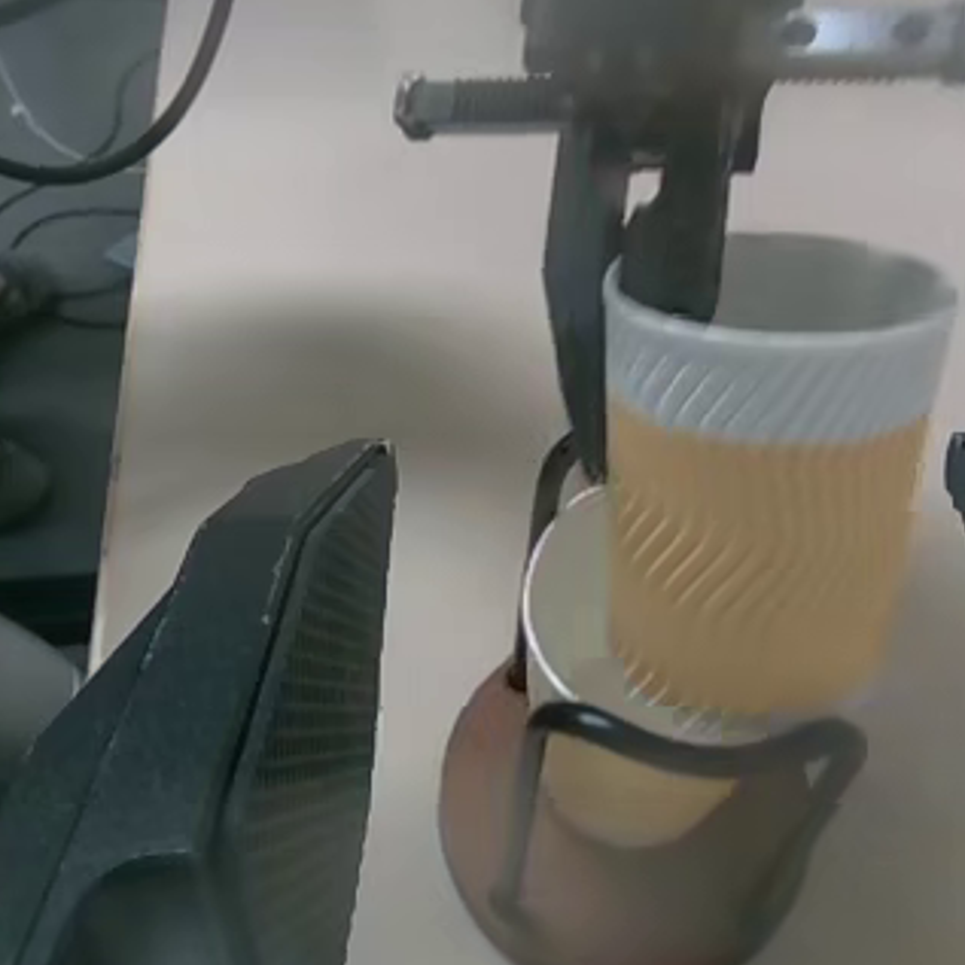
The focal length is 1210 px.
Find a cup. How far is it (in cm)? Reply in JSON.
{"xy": [768, 427], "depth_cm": 20.3}
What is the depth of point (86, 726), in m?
0.066
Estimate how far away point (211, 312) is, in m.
0.434
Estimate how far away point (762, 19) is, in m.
0.205
